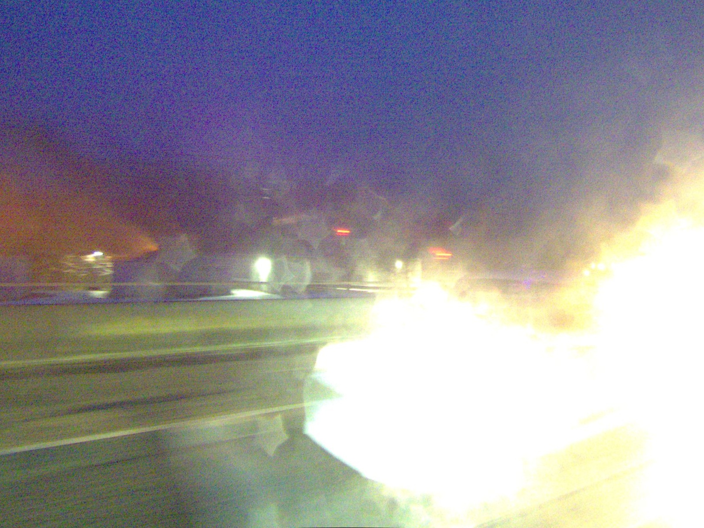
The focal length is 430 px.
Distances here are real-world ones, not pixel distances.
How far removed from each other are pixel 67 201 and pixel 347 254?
115ft

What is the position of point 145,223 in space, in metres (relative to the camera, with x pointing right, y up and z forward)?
(-19.94, 3.74, 41.74)

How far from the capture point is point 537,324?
10.5ft

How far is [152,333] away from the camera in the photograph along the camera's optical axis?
705cm

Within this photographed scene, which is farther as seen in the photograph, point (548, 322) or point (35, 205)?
point (35, 205)

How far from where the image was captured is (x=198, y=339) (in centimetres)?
739

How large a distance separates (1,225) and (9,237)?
130cm

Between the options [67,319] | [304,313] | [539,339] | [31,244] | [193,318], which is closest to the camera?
[539,339]

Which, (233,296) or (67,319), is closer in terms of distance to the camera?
(67,319)

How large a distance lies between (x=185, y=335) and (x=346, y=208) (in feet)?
32.5

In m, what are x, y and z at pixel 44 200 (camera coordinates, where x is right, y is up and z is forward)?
(-27.52, 5.41, 38.69)

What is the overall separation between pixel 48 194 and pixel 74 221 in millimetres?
3147

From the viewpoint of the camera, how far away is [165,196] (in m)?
41.9

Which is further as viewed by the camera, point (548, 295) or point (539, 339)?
point (548, 295)

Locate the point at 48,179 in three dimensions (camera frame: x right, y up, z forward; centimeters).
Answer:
(-2693, 721, 3840)

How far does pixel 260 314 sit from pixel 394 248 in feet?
132

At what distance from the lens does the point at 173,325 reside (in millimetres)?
7261

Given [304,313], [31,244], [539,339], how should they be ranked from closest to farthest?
[539,339], [304,313], [31,244]

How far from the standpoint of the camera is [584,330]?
132 inches

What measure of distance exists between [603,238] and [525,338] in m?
66.6

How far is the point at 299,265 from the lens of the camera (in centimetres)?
3942

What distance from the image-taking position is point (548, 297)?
3.42 m

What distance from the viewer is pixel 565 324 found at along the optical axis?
331cm
